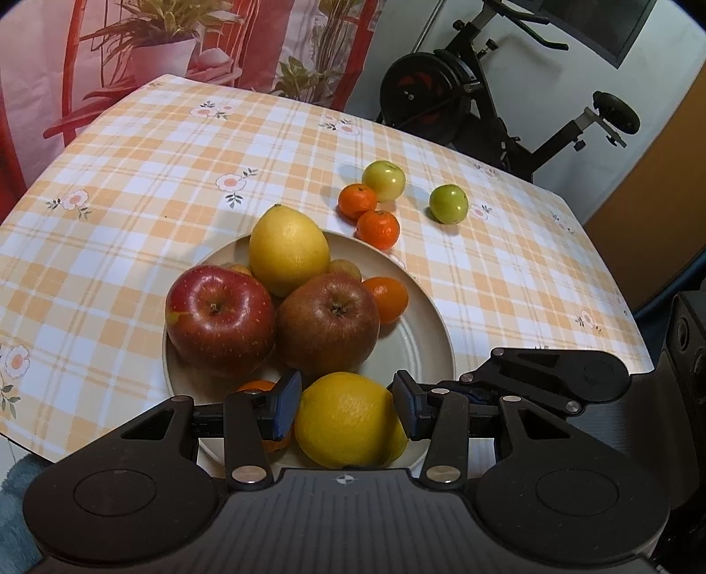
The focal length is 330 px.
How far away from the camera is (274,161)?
0.35 m

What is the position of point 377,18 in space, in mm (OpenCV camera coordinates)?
(101, -880, 753)

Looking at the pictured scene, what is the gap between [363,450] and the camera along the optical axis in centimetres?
13.7

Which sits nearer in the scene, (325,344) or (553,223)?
(325,344)

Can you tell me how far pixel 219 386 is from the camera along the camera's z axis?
7.35 inches

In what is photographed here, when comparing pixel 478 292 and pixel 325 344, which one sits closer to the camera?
pixel 325 344

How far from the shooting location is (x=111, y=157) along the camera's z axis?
27.6 cm

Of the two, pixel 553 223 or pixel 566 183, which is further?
pixel 566 183

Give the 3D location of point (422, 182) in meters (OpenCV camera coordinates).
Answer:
(0.103, -0.157, 0.418)

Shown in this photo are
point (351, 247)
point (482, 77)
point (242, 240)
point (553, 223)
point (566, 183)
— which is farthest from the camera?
point (566, 183)

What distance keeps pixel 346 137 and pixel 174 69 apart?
15.50 inches

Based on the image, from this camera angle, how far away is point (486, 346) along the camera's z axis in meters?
0.28

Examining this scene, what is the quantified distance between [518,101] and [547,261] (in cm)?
124.9

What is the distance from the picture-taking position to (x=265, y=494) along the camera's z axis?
0.05 meters

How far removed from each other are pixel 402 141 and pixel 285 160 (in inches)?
8.96

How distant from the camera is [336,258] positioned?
0.873ft

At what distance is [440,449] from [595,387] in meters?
0.12

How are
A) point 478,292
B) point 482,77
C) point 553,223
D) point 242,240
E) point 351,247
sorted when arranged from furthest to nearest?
1. point 482,77
2. point 553,223
3. point 478,292
4. point 351,247
5. point 242,240

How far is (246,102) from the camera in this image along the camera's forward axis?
1.391ft

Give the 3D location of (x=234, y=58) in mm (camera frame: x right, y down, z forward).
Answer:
(-247, -537, 563)

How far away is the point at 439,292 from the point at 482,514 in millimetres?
268

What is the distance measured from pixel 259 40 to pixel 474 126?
3.120 feet

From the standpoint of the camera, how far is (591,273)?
44.9 cm
